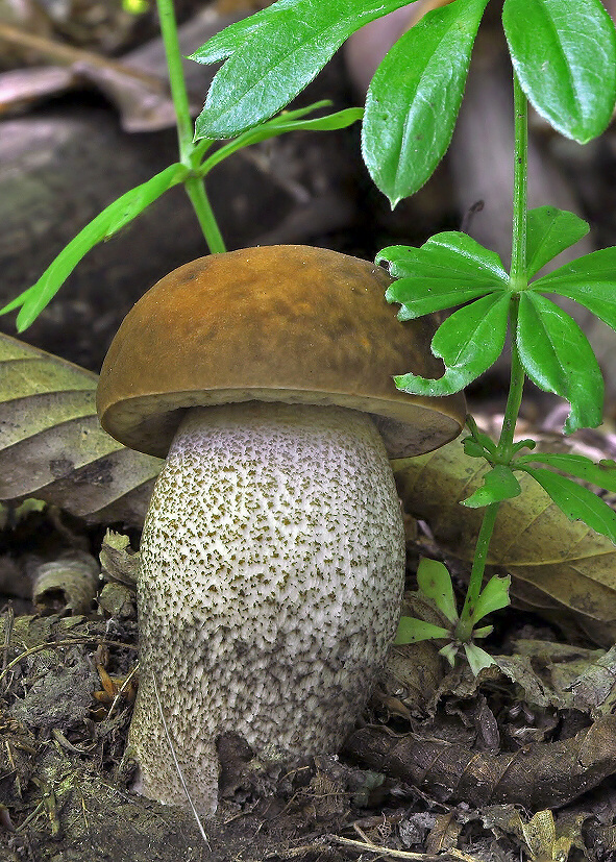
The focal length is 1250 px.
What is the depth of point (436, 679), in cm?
23.7
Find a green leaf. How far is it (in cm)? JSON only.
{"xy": [282, 127], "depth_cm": 24.3}
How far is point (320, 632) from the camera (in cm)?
21.3
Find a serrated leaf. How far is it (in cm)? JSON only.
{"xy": [560, 359], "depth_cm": 20.0}
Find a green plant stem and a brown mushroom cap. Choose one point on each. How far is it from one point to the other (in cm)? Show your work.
Green plant stem: pixel (518, 368), depth ≈ 21.4 cm
Brown mushroom cap: pixel (272, 346), depth ≈ 19.7 cm
Difference in the image plane ≈ 4.2 cm
Depth difference = 21.4 − 19.7 = 1.7 cm
Straight-line distance = √(difference in the image plane² + depth difference²) = √(4.2² + 1.7²) = 4.5 cm
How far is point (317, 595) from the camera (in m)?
0.212
